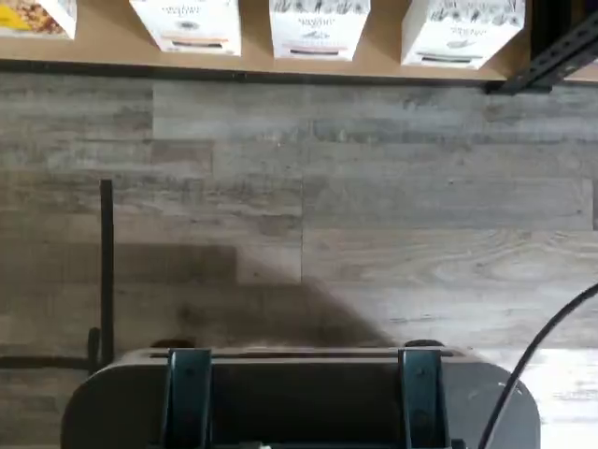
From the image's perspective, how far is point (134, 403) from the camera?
577 millimetres

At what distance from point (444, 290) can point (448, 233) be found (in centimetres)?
9.5

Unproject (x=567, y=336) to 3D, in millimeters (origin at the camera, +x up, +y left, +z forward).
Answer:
(-170, -438, 954)

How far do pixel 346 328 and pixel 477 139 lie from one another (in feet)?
1.260

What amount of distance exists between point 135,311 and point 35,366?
0.187 metres

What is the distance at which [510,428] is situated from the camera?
2.022ft

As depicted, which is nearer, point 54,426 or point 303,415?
point 303,415

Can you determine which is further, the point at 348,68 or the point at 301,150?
the point at 301,150

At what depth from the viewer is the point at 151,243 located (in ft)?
3.037

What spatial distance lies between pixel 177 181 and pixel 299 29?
0.329 metres

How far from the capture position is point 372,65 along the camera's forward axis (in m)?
0.872

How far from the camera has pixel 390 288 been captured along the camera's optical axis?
3.070 feet

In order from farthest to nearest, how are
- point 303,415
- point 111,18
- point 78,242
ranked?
point 78,242
point 111,18
point 303,415

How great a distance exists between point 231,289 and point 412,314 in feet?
0.996

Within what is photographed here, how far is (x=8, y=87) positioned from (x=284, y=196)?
47.7cm

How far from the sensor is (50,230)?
922 mm

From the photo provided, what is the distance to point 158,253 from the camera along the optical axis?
0.926m

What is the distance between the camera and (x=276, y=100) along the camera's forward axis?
0.933m

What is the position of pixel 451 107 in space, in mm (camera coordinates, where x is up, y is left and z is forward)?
(213, -242, 945)

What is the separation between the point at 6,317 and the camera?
923 mm

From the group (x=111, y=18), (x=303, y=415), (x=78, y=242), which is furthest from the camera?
(x=78, y=242)

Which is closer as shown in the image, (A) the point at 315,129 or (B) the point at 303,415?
(B) the point at 303,415

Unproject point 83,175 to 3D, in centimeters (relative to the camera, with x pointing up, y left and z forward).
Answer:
(9.7, 36.4, 92.2)
